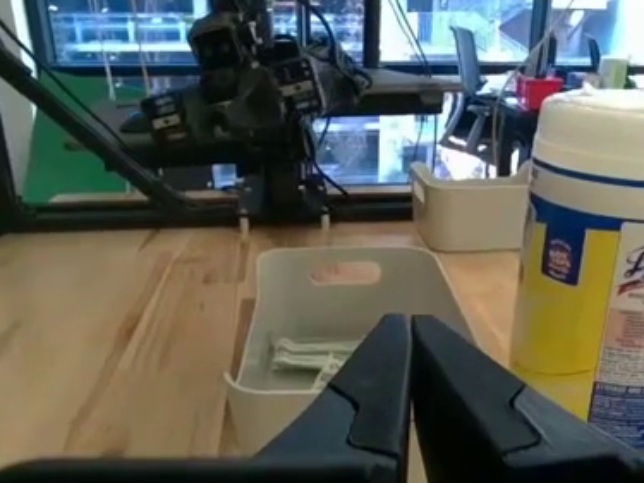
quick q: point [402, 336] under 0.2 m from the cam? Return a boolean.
True

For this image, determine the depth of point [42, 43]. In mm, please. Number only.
3384

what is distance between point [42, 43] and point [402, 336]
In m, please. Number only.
3.868

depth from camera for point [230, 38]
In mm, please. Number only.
559

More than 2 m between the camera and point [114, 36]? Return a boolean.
True

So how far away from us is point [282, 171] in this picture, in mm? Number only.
745

